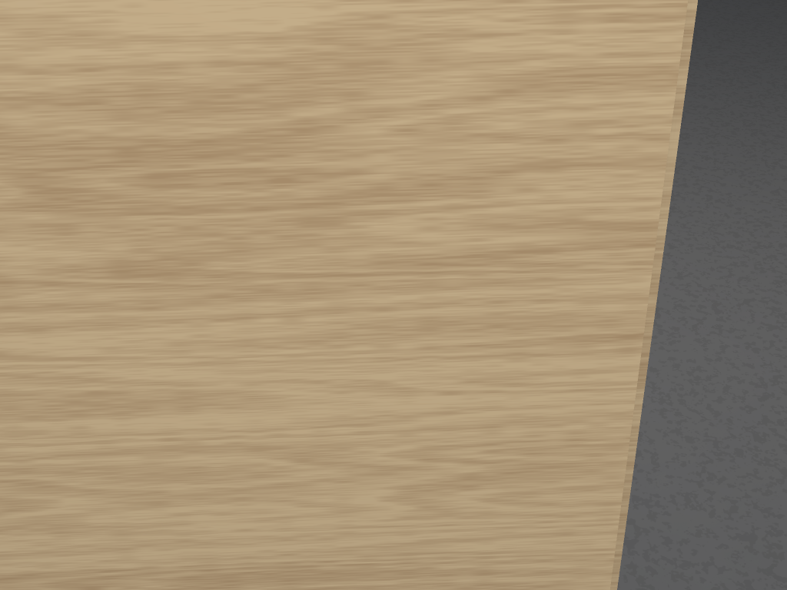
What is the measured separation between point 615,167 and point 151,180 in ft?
0.730

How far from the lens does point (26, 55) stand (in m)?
0.479

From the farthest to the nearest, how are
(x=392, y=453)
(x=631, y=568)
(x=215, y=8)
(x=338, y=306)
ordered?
(x=631, y=568) > (x=392, y=453) > (x=338, y=306) > (x=215, y=8)

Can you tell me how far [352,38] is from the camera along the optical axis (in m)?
0.482

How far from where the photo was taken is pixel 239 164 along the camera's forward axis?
51.1 centimetres

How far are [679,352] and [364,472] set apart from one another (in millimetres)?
743

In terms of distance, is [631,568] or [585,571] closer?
[585,571]

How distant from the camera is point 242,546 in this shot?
25.07 inches

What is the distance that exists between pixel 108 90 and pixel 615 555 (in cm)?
40.2

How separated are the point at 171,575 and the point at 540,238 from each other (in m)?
0.304

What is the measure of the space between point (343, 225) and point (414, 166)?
0.047 meters

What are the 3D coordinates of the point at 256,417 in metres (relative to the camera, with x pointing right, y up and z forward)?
(-0.075, -0.067, 0.588)

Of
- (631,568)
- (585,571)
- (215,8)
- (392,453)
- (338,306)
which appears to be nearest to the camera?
(215,8)

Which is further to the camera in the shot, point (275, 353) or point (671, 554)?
point (671, 554)

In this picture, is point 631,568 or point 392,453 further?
point 631,568

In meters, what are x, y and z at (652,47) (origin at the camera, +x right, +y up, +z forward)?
(0.117, 0.112, 0.490)

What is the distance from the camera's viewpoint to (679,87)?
50.5 centimetres

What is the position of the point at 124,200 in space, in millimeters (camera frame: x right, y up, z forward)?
(-129, 45, 518)

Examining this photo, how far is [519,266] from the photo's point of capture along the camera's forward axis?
54.7 cm

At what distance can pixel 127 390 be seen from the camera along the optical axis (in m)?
0.575

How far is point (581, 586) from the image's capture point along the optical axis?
2.187 ft

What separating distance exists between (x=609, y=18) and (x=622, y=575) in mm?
620

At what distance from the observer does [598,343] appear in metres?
0.573
